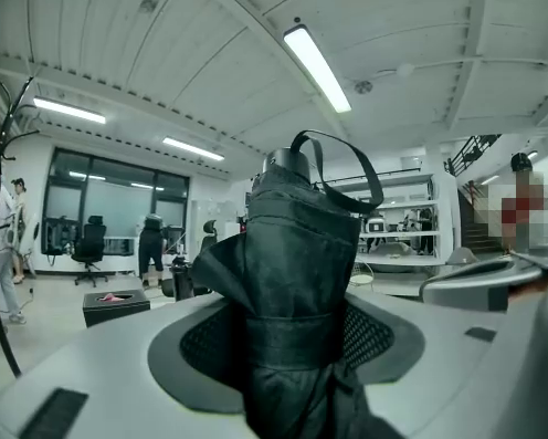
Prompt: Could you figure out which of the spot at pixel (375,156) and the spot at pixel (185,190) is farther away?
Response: I think the spot at pixel (375,156).

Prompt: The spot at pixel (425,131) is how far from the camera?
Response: It's about 201 centimetres away.

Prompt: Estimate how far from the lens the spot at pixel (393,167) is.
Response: 676 centimetres.

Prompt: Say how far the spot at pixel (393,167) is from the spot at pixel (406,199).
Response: approx 171 centimetres

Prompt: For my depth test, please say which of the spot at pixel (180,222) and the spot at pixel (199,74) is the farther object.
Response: I'd go with the spot at pixel (180,222).

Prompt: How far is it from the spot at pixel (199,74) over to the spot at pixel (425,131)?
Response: Estimated: 362 centimetres.

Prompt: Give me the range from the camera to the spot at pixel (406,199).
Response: 632 centimetres from the camera.

